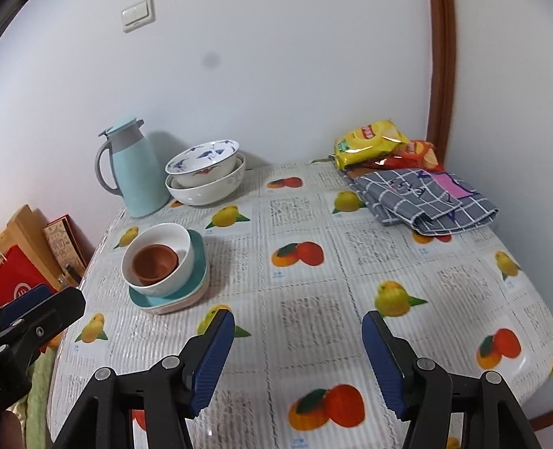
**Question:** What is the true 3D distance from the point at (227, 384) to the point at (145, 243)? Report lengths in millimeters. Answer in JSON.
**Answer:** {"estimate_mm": 251}

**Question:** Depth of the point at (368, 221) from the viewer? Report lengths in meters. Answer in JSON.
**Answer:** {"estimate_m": 0.436}

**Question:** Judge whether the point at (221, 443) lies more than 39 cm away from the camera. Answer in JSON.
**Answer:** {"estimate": false}

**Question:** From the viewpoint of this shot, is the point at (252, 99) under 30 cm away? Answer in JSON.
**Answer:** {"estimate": false}

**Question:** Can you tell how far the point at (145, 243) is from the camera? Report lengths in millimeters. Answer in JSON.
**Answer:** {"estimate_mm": 362}

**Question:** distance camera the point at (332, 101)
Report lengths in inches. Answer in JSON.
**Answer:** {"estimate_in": 23.5}

